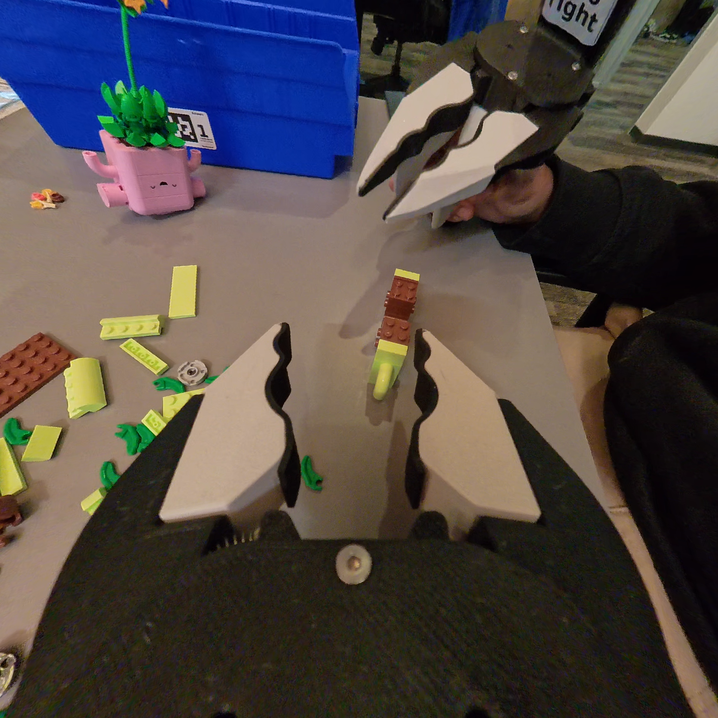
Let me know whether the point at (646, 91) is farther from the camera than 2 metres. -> Yes
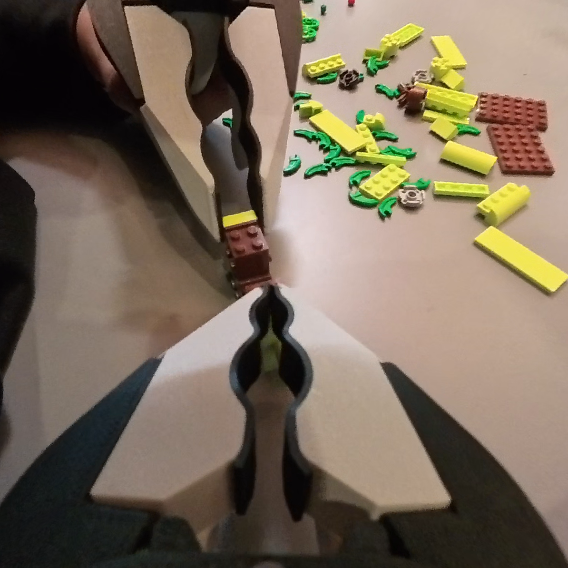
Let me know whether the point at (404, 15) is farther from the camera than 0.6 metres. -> No
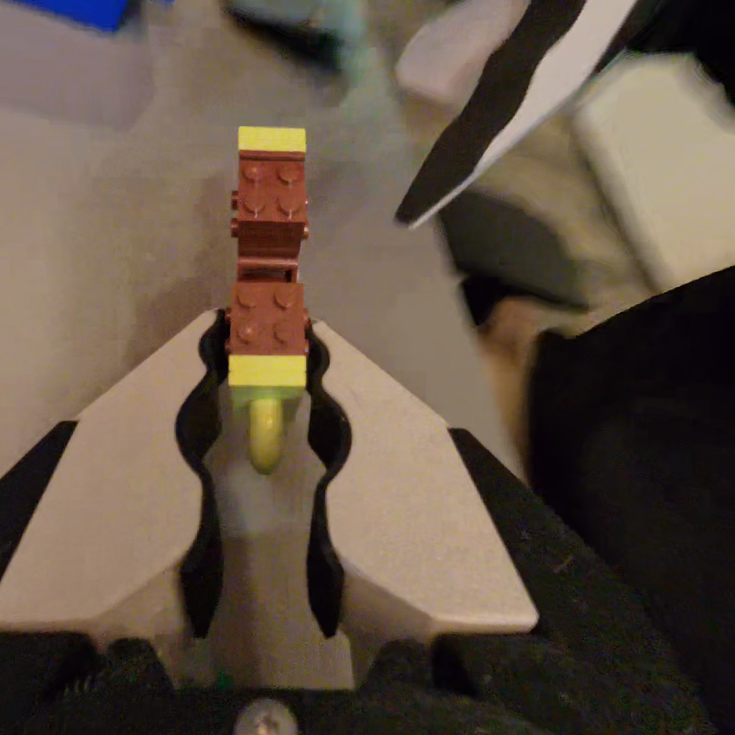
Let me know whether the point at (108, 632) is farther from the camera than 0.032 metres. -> Yes
